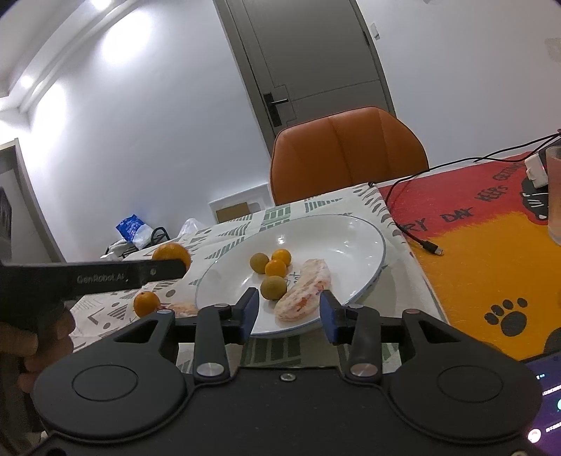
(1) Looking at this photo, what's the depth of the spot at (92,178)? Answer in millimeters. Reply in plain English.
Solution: Seen from the camera, the spot at (92,178) lies at a depth of 1831 millimeters.
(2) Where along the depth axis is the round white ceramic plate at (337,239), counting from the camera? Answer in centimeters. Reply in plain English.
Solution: Measured from the camera, the round white ceramic plate at (337,239) is 31.3 centimeters away.
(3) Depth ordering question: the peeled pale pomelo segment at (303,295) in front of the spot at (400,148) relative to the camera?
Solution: yes
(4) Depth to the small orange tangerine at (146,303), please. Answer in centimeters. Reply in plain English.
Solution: The range from the camera to the small orange tangerine at (146,303) is 31.0 centimeters.
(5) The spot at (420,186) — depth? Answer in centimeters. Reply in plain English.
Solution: In this image, the depth of the spot at (420,186) is roughly 43.9 centimeters.
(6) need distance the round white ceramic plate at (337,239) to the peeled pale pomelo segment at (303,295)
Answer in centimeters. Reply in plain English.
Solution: The 3D distance between the round white ceramic plate at (337,239) and the peeled pale pomelo segment at (303,295) comes to 10.5 centimeters.
